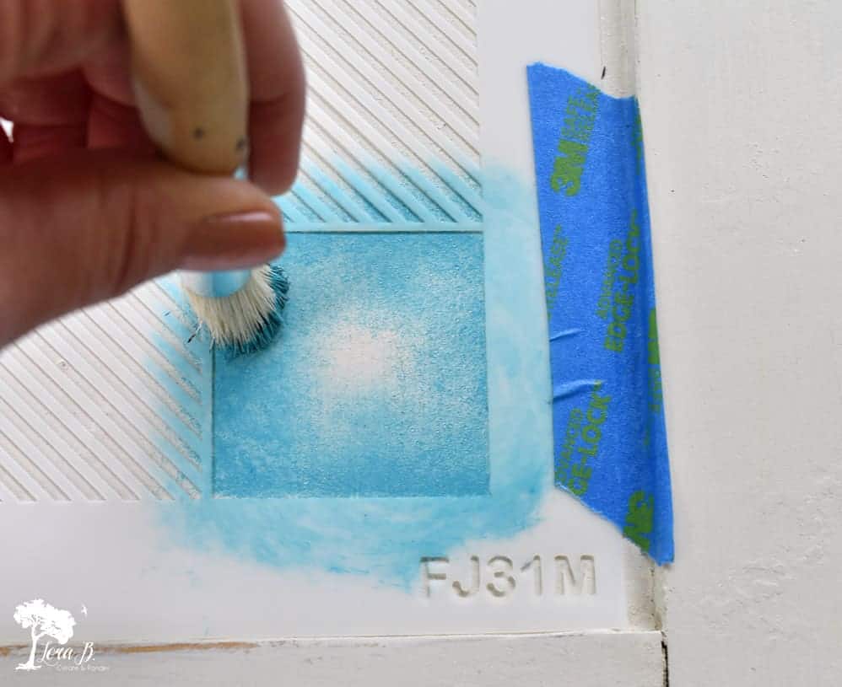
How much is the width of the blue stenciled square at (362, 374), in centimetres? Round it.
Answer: about 5 centimetres
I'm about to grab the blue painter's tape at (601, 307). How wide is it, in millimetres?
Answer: about 18 millimetres
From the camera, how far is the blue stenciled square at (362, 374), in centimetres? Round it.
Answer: about 21 centimetres
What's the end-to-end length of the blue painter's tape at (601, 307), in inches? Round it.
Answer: about 3 inches
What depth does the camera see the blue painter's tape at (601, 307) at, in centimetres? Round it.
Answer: about 21 centimetres
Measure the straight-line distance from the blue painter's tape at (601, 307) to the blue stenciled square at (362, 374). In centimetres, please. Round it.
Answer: about 4 centimetres
